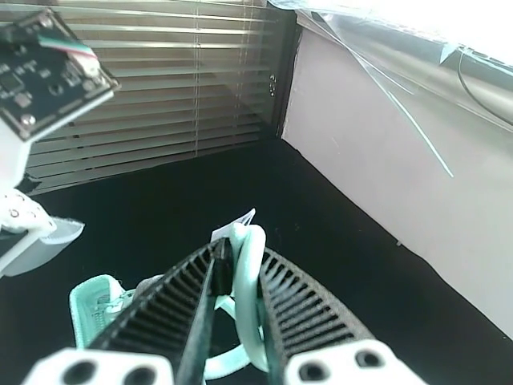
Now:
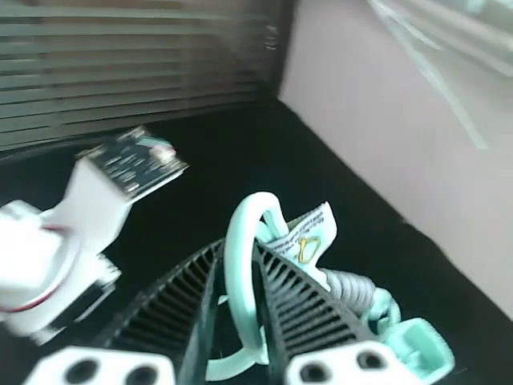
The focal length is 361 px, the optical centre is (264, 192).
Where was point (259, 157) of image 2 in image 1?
[264, 190]
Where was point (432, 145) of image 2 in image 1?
[416, 174]
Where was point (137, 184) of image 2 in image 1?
moved
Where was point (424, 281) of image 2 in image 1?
[419, 298]
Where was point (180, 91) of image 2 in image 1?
[192, 135]
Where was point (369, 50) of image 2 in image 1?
[357, 93]
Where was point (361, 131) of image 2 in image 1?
[354, 163]
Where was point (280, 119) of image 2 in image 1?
[282, 155]
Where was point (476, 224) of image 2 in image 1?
[461, 243]
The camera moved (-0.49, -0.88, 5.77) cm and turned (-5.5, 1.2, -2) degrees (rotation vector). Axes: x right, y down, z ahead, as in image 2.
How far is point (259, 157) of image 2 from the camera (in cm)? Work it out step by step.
Match in image 1: (264, 190)
Lens distortion: small
Corrected for the turn = (264, 190) rotated by (5.5, -1.2, 2) degrees = (257, 155)
Shift in x = 257 - 259 = -2 px, too small to triangulate
Estimated depth: about 58.8 cm
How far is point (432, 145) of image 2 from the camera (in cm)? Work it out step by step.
Match in image 1: (416, 174)
Lens distortion: small
Corrected for the turn = (416, 174) rotated by (5.5, -1.2, 2) degrees = (410, 145)
Shift in x = 410 - 432 = -22 px
Pixels from centre = 410 - 264 = 146 px
Depth = (focal length * move right - pixels from centre * move ahead) / shift = (361 * (-0.49) - 146 * 5.77) / (-22) = (-176.89 - 842.42) / (-22) = -1019.31 / (-22) = 46.3 cm
